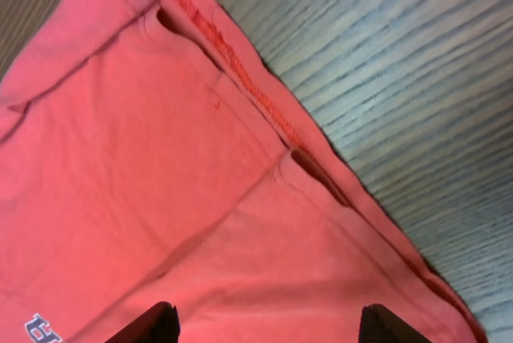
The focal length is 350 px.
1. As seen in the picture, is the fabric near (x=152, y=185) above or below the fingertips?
above
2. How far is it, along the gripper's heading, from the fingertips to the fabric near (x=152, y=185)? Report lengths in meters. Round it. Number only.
0.16
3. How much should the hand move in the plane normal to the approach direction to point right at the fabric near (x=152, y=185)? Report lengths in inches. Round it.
3 to the left, then 1 down
